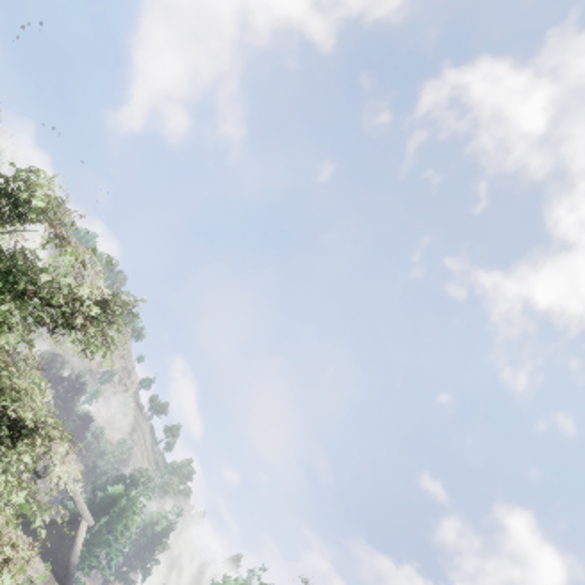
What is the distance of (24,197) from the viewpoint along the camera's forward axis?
16.8 feet

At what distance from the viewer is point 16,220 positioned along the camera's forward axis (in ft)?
18.0

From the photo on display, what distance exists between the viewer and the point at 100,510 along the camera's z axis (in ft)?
117

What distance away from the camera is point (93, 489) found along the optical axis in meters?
44.8

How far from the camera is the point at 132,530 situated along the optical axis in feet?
120

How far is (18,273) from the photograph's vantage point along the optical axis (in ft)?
18.2

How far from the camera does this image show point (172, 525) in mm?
63875
